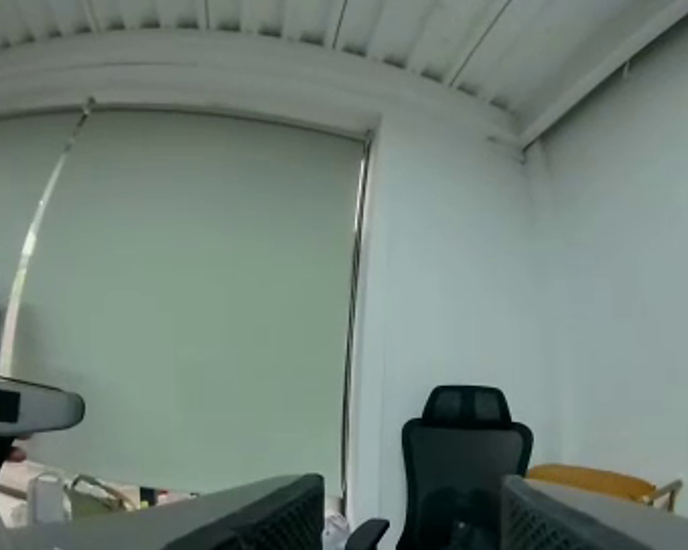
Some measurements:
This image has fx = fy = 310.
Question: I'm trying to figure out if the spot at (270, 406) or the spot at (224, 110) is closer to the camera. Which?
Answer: the spot at (270, 406)

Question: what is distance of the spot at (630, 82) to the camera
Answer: around 4.1 feet

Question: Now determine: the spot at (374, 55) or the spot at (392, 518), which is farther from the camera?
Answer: the spot at (374, 55)

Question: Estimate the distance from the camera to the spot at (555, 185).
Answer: around 6.0 feet

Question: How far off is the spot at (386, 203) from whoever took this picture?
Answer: around 5.3 feet

